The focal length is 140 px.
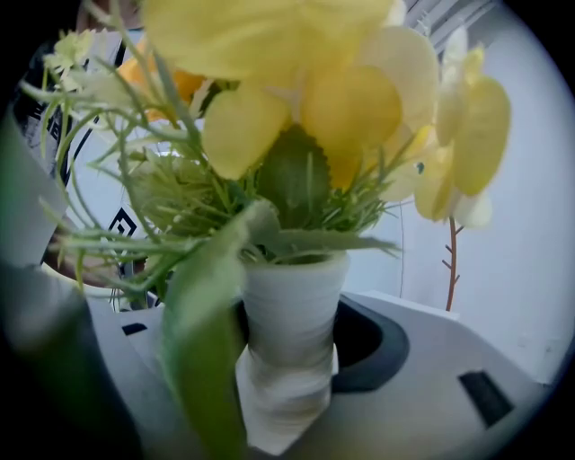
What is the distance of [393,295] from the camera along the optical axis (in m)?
0.955

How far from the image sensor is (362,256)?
92.9cm

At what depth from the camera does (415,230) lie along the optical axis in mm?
1046

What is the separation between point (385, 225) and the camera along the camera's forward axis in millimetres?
1022

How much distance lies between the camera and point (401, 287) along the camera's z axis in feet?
3.187

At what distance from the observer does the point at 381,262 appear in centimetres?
96.7

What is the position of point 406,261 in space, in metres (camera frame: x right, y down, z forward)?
(1.081, 0.304, 0.998)

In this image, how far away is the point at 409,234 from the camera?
3.406 feet

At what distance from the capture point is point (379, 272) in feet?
3.131

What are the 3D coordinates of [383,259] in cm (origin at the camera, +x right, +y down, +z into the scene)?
(77.9, 25.1, 97.5)
